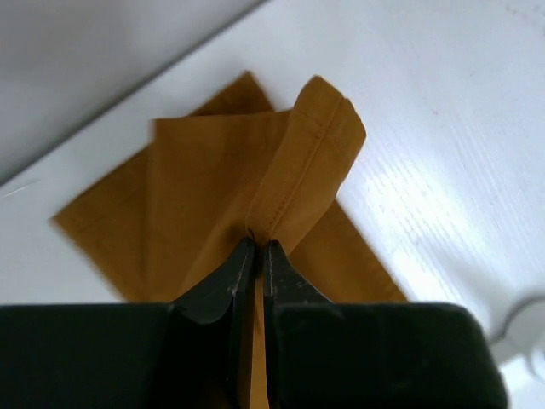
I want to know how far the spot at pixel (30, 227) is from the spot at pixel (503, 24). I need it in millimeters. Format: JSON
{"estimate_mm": 387}
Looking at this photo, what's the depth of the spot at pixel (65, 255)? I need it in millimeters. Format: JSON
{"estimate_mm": 261}
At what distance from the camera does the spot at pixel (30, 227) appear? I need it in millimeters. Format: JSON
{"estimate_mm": 256}
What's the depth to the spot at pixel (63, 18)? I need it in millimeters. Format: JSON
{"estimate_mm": 226}
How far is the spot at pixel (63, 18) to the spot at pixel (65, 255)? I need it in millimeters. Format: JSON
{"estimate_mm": 172}
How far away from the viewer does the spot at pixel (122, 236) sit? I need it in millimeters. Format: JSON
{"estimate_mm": 251}
